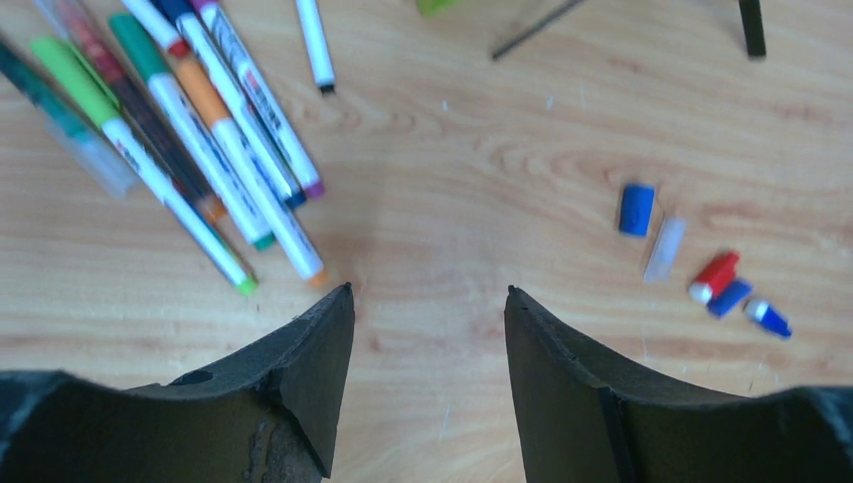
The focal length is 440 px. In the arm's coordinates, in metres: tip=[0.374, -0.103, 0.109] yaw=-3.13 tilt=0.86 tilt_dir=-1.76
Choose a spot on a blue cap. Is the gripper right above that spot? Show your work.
Blue cap: pixel (638, 193)
Spot straight below the gripper: (389, 266)
Error right in the image ≈ 0.151 m
Error up in the image ≈ 0.045 m
Image right, in the arm's axes = (cos(yaw), sin(yaw)) = (cos(-3.13), sin(-3.13)) = (-1.000, -0.012)
Image up, in the arm's axes = (-sin(yaw), cos(yaw)) = (0.012, -1.000)
Move = error right × image right + error up × image up = 0.151 × (-1.000, -0.012) + 0.045 × (0.012, -1.000) = (-0.150, -0.047) m
Target = tip + move = (0.374, -0.103) + (-0.150, -0.047) = (0.224, -0.150) m
Distance to move = √((-0.150)² + (-0.047)²) = 0.157 m
Lined up (within 0.02 m)? 0.157 ≥ 0.02, so no
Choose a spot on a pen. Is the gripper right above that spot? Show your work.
Pen: pixel (54, 52)
Spot straight below the gripper: (389, 266)
Error right in the image ≈ -0.150 m
Error up in the image ≈ 0.097 m
Image right, in the arm's axes = (cos(yaw), sin(yaw)) = (cos(-3.13), sin(-3.13)) = (-1.000, -0.012)
Image up, in the arm's axes = (-sin(yaw), cos(yaw)) = (0.012, -1.000)
Move = error right × image right + error up × image up = -0.150 × (-1.000, -0.012) + 0.097 × (0.012, -1.000) = (0.151, -0.095) m
Target = tip + move = (0.374, -0.103) + (0.151, -0.095) = (0.525, -0.198) m
Distance to move = √(0.151² + (-0.095)²) = 0.178 m
Lined up (within 0.02 m)? 0.178 ≥ 0.02, so no
